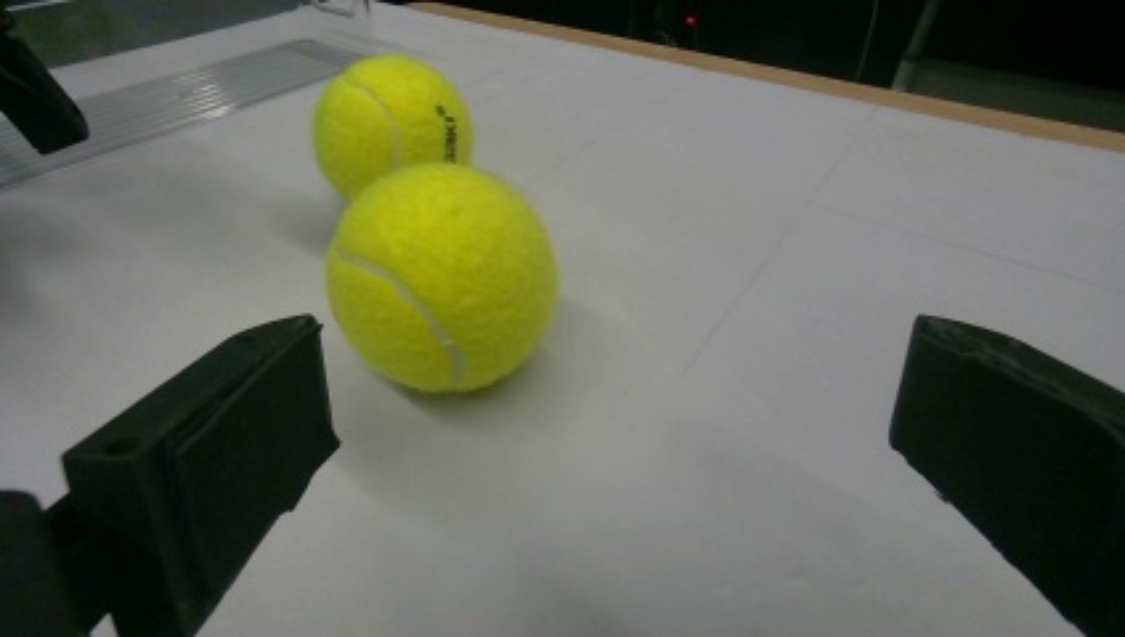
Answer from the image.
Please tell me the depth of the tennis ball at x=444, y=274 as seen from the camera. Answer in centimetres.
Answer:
around 14.0 cm
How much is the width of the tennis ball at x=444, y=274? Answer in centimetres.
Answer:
around 6.1 cm
